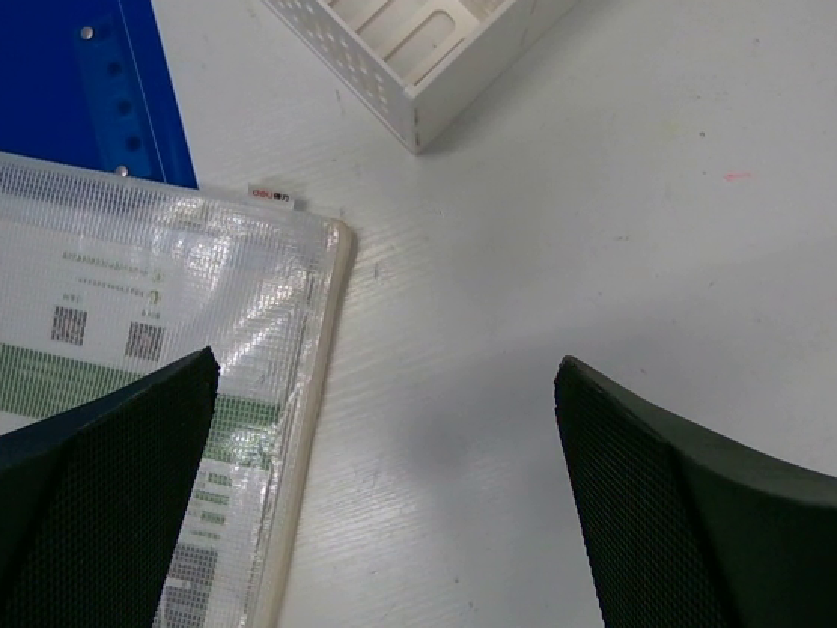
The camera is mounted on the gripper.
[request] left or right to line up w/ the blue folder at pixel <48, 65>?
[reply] Left
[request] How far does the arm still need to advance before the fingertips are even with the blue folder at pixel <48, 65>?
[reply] ~23.9 centimeters
